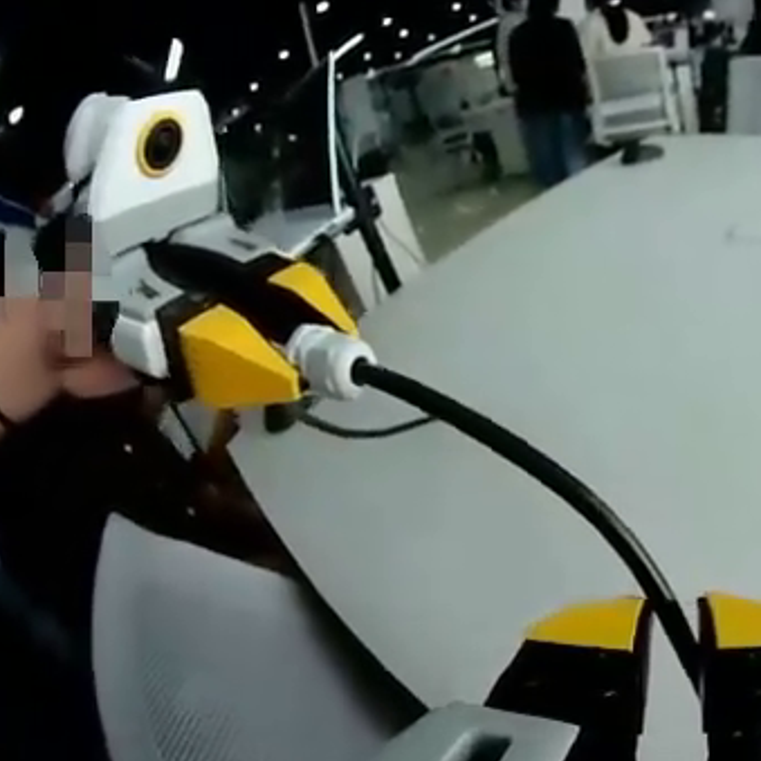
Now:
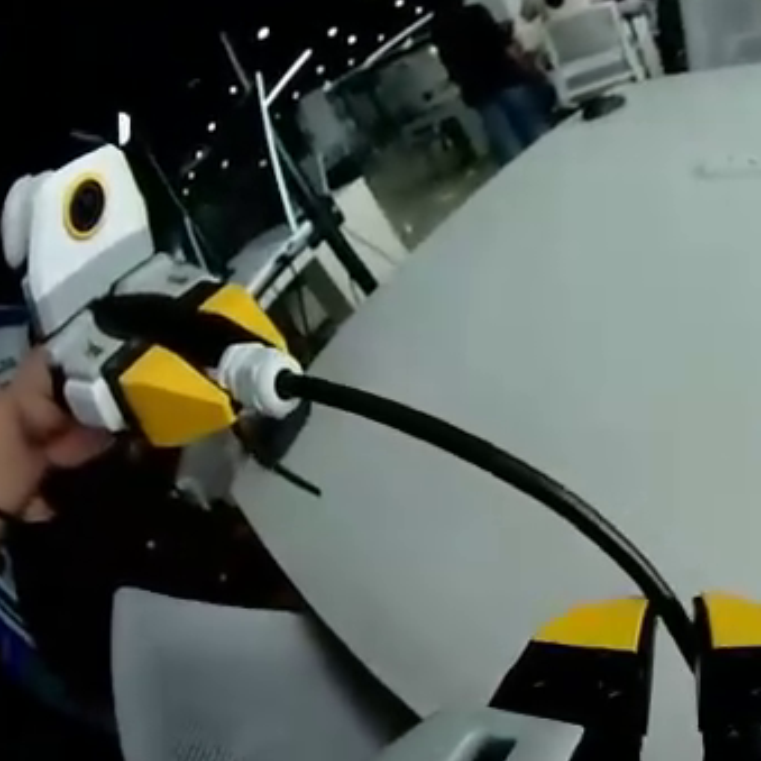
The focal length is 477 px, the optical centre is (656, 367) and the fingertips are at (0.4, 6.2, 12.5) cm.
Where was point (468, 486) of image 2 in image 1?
[484, 485]
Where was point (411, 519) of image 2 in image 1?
[427, 510]
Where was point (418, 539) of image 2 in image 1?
[431, 529]
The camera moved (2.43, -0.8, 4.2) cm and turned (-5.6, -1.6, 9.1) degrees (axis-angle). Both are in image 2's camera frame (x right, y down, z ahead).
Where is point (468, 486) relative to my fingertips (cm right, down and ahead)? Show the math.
Match in image 1: (484, 485)
Lens distortion: too large to triangulate
Estimated depth: about 31.0 cm
Right of the camera: about -13.3 cm
Down from the camera: about 8.4 cm
Offset = (right, down, depth) - fingertips = (-13.3, 8.4, 31.0) - (0.4, 6.2, 12.5) = (-13.7, 2.2, 18.5) cm
Between the fingers? no
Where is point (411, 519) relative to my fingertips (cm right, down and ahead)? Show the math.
Match in image 1: (427, 510)
Lens distortion: too large to triangulate
Estimated depth: about 30.2 cm
Right of the camera: about -17.9 cm
Down from the camera: about 11.1 cm
Offset = (right, down, depth) - fingertips = (-17.9, 11.1, 30.2) - (0.4, 6.2, 12.5) = (-18.3, 4.9, 17.7) cm
Between the fingers? no
